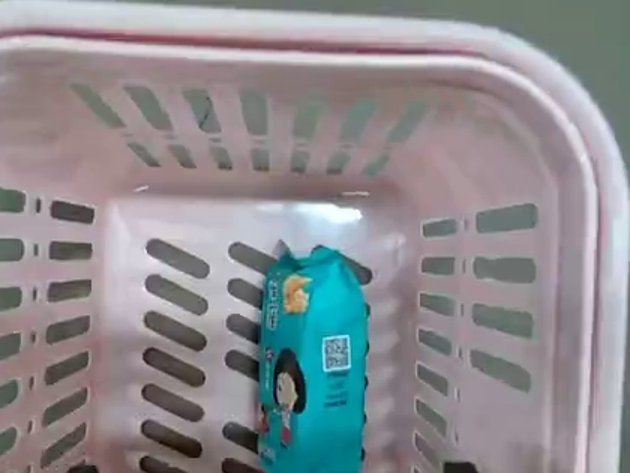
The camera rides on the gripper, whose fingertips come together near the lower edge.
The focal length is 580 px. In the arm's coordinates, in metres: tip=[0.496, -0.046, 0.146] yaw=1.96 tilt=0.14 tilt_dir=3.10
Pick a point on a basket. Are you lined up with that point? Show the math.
Basket: pixel (234, 27)
Going straight down, the gripper lands at: (278, 388)
Error right in the image: about -0.009 m
Error up in the image: about 0.112 m
Image right, in the arm's axes = (cos(yaw), sin(yaw)) = (cos(1.96), sin(1.96)) = (-0.379, 0.925)
Image up, in the arm's axes = (-sin(yaw), cos(yaw)) = (-0.925, -0.379)
Move = error right * image right + error up * image up = -0.009 * (-0.379, 0.925) + 0.112 * (-0.925, -0.379) = (-0.100, -0.051) m
Goal = tip + move = (0.496, -0.046) + (-0.100, -0.051) = (0.396, -0.097) m
Distance to move = sqrt((-0.100)^2 + (-0.051)^2) = 0.112 m
Lined up (within 0.02 m)? 0.112 >= 0.02, so no
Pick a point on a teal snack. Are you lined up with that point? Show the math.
Teal snack: pixel (311, 382)
Going straight down, the gripper lands at: (278, 388)
Error right in the image: about 0.014 m
Error up in the image: about 0.005 m
Image right, in the arm's axes = (cos(yaw), sin(yaw)) = (cos(1.96), sin(1.96)) = (-0.379, 0.925)
Image up, in the arm's axes = (-sin(yaw), cos(yaw)) = (-0.925, -0.379)
Move = error right * image right + error up * image up = 0.014 * (-0.379, 0.925) + 0.005 * (-0.925, -0.379) = (-0.010, 0.011) m
Goal = tip + move = (0.496, -0.046) + (-0.010, 0.011) = (0.486, -0.035) m
Distance to move = sqrt((-0.010)^2 + 0.011^2) = 0.015 m
Lined up (within 0.02 m)? 0.015 < 0.02, so yes
